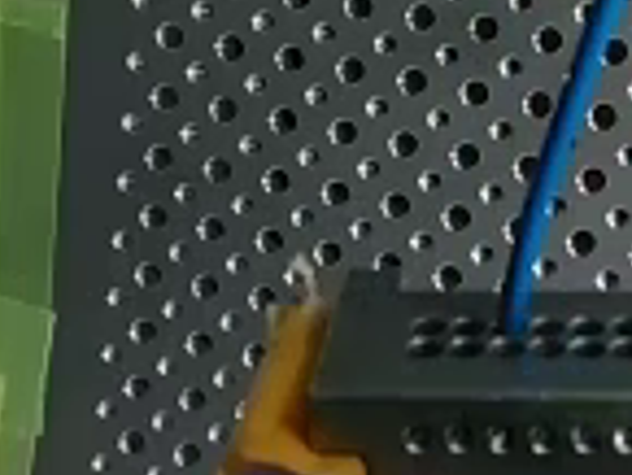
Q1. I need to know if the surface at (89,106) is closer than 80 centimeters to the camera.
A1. yes

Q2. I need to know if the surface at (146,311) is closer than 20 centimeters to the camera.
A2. no

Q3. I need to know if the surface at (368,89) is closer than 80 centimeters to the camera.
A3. yes

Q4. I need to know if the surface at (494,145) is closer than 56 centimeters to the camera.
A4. yes

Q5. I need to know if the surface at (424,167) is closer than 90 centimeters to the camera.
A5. yes

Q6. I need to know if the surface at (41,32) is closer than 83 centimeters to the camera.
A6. yes

